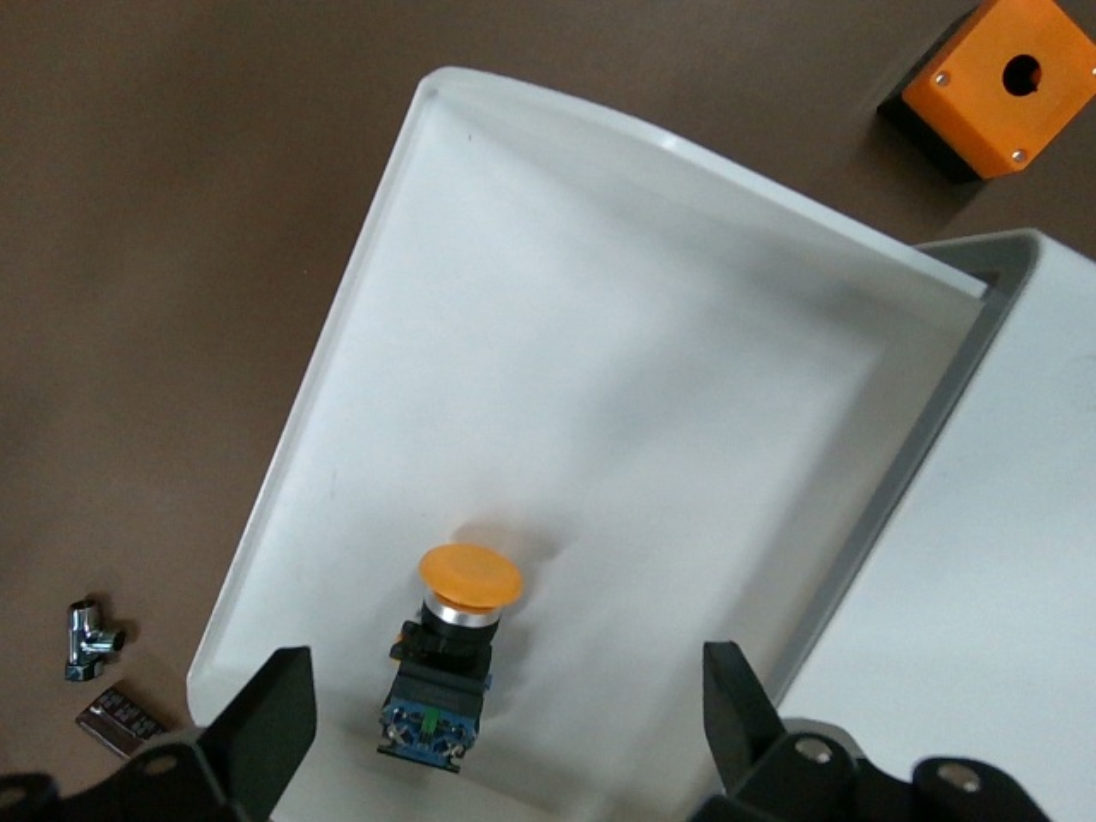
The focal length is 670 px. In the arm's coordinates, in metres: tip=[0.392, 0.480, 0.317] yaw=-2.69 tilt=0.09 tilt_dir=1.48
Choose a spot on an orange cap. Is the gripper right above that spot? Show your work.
Orange cap: pixel (466, 574)
Spot straight below the gripper: (533, 516)
Gap right in the image ≈ -0.023 m
Gap up in the image ≈ -0.012 m
Image right, in the arm's axes = (cos(yaw), sin(yaw)) = (cos(-2.69), sin(-2.69)) = (-0.900, -0.436)
Image up, in the arm's axes = (-sin(yaw), cos(yaw)) = (0.436, -0.900)
Move = gap right * image right + gap up * image up = -0.023 * (-0.900, -0.436) + (-0.012) * (0.436, -0.900) = (0.015, 0.021) m
Target = tip + move = (0.392, 0.480) + (0.015, 0.021) = (0.407, 0.501) m
Distance to move = sqrt(0.015^2 + 0.021^2) = 0.026 m
Lined up (within 0.02 m)? 0.026 >= 0.02, so no
